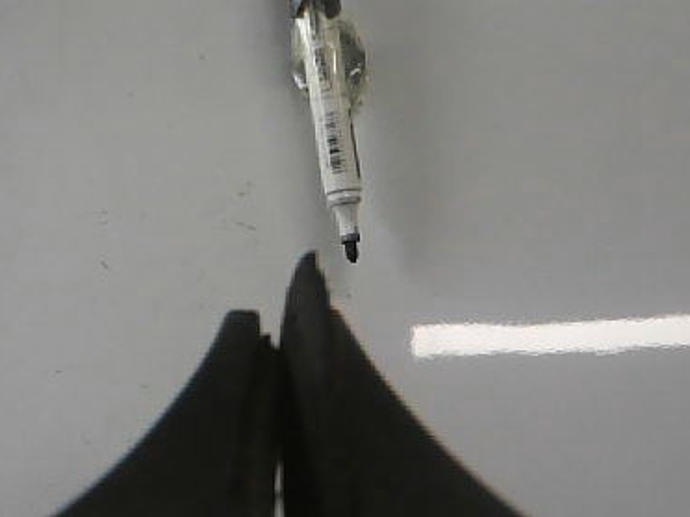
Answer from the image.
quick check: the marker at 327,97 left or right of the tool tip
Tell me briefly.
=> The answer is right.
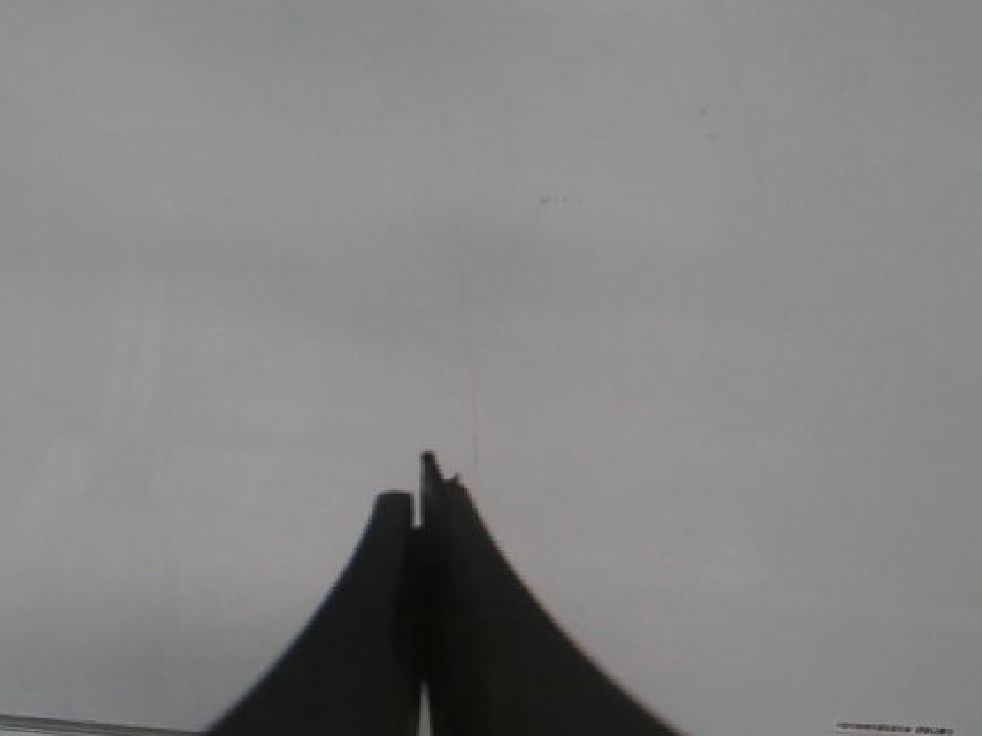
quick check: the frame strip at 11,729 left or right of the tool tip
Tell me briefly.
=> The answer is left.
